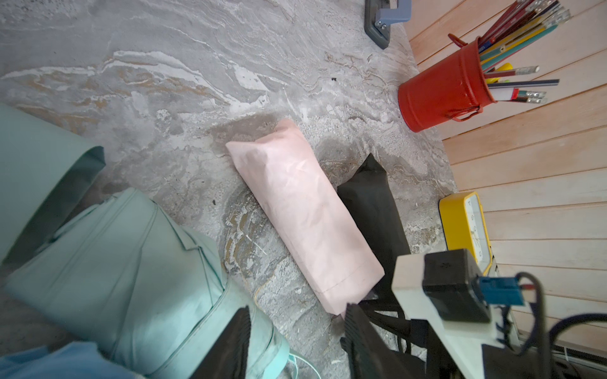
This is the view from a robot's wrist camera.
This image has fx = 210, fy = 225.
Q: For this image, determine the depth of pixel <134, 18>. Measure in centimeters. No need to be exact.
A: 16
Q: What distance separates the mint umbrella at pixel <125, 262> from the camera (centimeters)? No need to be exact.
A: 11
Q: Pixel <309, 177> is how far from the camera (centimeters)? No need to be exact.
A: 18
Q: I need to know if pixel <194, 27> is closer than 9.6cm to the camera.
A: Nope.
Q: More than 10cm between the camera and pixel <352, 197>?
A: Yep.
